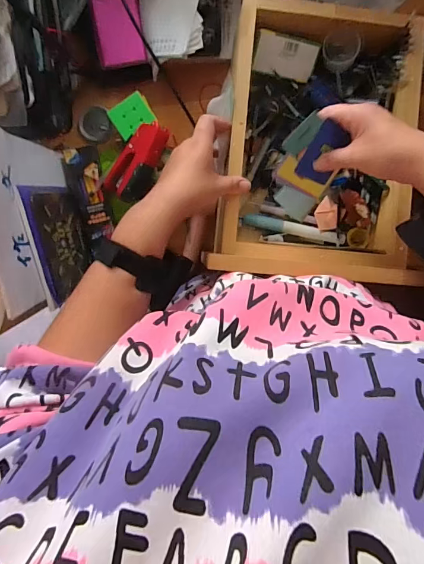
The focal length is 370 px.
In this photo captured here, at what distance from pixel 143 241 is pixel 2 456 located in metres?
0.20

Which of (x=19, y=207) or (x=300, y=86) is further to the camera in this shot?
(x=300, y=86)

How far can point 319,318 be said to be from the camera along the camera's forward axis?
11.63 inches

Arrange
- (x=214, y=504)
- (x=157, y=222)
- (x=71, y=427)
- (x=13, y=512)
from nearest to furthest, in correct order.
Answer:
(x=214, y=504) → (x=13, y=512) → (x=71, y=427) → (x=157, y=222)

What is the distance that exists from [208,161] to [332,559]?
0.34m

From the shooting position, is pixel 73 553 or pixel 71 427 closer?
pixel 73 553

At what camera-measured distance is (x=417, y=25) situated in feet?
1.40

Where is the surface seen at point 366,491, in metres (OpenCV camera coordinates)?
(0.061, 0.082, 0.159)

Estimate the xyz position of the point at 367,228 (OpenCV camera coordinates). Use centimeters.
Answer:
(22.1, -7.9, 52.1)

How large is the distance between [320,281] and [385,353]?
0.613 feet

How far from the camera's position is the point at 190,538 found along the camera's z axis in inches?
6.56

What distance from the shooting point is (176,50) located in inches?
18.11

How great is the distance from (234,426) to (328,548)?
0.185 ft

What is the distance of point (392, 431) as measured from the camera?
0.17 metres

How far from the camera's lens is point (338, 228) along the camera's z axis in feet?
1.75

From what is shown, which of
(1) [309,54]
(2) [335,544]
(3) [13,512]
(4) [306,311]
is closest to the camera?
(2) [335,544]

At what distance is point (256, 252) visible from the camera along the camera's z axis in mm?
456

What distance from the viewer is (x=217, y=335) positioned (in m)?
0.24

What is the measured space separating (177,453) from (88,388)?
102mm

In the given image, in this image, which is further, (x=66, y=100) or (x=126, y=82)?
(x=126, y=82)

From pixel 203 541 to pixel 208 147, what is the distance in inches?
13.59

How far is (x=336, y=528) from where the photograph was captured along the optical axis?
15.3 cm

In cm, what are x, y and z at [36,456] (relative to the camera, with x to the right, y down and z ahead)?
(-9.8, 9.6, 22.2)
